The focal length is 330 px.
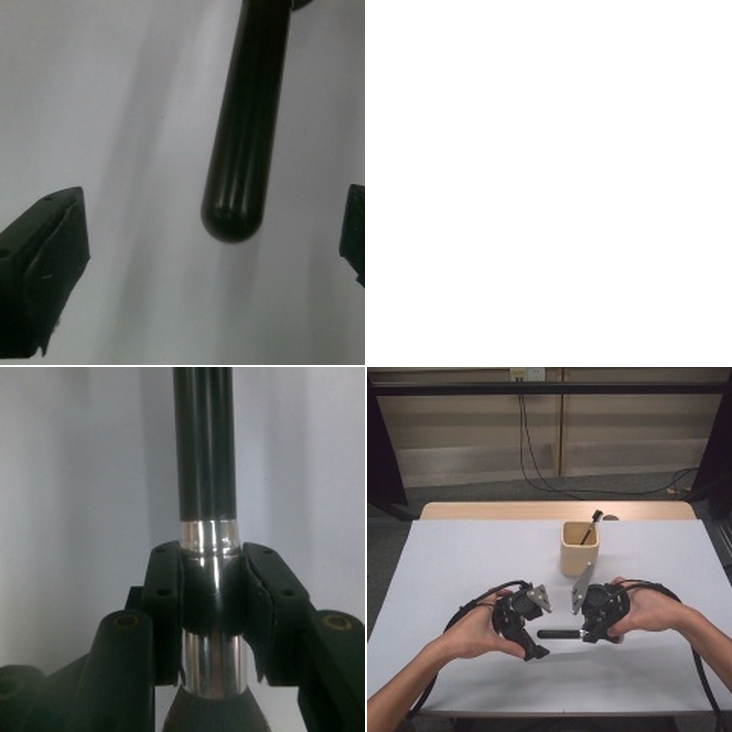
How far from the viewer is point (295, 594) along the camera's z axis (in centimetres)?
7.4

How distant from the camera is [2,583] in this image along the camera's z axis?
16.3cm

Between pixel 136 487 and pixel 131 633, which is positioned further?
pixel 136 487

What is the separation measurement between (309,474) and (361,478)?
2.4 cm

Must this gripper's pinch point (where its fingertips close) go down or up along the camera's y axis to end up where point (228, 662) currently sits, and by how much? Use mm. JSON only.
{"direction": "down", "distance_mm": 24}

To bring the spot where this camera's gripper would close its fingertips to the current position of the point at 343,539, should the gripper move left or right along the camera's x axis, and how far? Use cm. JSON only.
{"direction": "right", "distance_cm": 6.8}

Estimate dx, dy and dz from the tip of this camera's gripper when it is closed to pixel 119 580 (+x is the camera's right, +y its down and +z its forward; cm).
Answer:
(-3.9, 0.9, 4.8)

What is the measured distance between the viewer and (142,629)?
0.218 feet

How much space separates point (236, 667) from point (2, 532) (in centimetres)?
13.3

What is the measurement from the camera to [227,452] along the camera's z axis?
8.3cm

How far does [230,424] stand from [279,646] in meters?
0.054

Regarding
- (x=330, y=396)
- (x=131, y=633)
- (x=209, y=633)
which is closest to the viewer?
(x=131, y=633)

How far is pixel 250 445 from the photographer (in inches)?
6.23

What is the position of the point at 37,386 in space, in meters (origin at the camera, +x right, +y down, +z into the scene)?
(-0.072, -0.081, 0.162)

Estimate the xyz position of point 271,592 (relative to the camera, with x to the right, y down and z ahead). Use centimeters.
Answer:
(2.0, 1.0, 7.5)

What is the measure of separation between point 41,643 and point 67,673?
0.111m

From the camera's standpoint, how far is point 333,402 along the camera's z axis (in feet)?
0.513

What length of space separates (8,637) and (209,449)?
14.1 cm

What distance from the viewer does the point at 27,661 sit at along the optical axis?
16.3 centimetres

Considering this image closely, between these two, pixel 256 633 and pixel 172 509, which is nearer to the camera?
pixel 256 633

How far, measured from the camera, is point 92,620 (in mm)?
161

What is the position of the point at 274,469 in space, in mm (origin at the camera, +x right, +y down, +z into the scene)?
(44, -38, 158)

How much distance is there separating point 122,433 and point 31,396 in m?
0.049

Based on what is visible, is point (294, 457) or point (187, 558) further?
point (294, 457)

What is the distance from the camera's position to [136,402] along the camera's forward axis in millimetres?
160

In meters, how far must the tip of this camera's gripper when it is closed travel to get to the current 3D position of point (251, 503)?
0.059

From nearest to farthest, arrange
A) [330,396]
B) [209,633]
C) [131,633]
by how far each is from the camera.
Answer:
[131,633], [209,633], [330,396]
